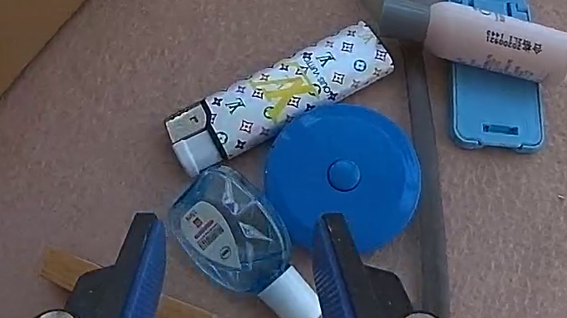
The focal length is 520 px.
Would someone who claims the blue phone stand at column 497, row 100 lies left of the image centre be mistaken?
[A] no
[B] yes
=> B
Which way in the image should the blue correction-tape dispenser at column 231, row 233 be dragged so it ends up nearer the grey spoon at column 431, row 208, right or left?
[A] right
[B] left
=> A
If you packed items into a bag while scanning the picture left to right, would the blue correction-tape dispenser at column 231, row 233 go in after the grey spoon at column 431, row 208?
[A] yes
[B] no
=> B
